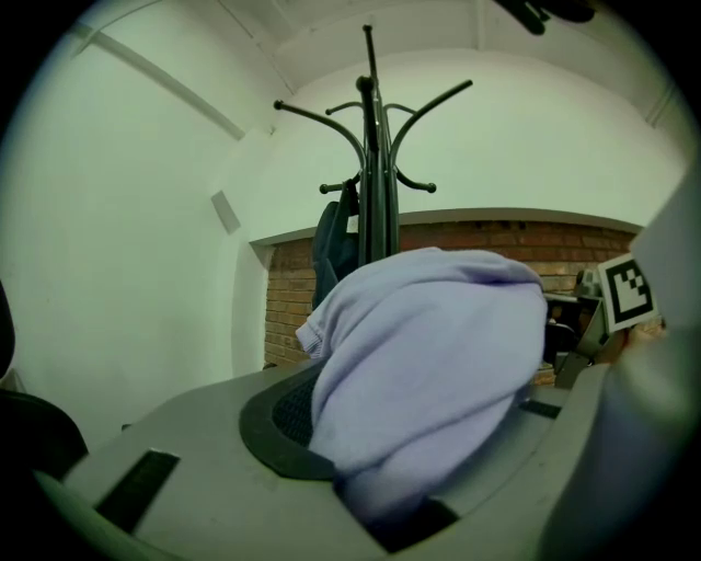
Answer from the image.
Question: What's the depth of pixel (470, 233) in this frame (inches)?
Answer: about 20.9 inches

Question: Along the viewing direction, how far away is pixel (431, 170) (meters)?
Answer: about 0.480 meters

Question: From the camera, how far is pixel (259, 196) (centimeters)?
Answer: about 81.8 centimeters

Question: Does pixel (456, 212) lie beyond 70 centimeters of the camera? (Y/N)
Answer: N

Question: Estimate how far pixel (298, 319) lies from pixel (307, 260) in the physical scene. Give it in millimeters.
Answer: about 293 millimeters

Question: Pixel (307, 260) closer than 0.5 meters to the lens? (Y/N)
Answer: N

